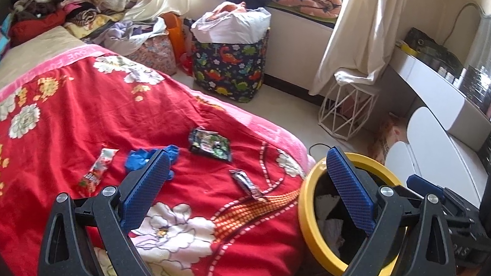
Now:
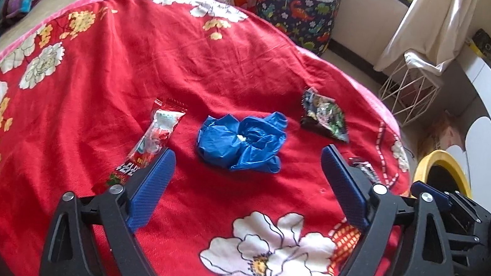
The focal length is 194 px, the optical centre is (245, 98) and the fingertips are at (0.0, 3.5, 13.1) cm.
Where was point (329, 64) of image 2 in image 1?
[215, 107]
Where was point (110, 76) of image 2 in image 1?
[75, 130]
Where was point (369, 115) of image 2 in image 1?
[253, 138]
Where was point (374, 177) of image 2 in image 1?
[246, 181]
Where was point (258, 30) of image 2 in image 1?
[168, 90]
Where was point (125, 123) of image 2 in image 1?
[87, 156]
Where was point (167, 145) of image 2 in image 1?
[109, 167]
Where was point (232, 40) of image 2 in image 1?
[148, 100]
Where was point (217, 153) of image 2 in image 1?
[133, 168]
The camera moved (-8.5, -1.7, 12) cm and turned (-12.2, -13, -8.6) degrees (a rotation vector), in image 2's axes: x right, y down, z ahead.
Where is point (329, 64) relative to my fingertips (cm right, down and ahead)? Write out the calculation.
Match in image 1: (215, 107)
Lens distortion: too large to triangulate
Depth ≈ 24.7 cm
Right of the camera ≈ 11.5 cm
Down from the camera ≈ -4.7 cm
Offset = (right, down, depth) - fingertips = (11.5, -4.7, 24.7) - (0.0, 3.5, 13.1) = (11.5, -8.2, 11.6) cm
Would the fingertips close on that exact spot? no
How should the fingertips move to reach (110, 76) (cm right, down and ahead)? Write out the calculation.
Match in image 1: (75, 130)
Lens distortion: too large to triangulate
Depth ≈ 16.8 cm
Right of the camera ≈ -14.4 cm
Down from the camera ≈ -2.4 cm
Offset = (right, down, depth) - fingertips = (-14.4, -2.4, 16.8) - (0.0, 3.5, 13.1) = (-14.4, -5.9, 3.7) cm
Would the fingertips close on that exact spot? no
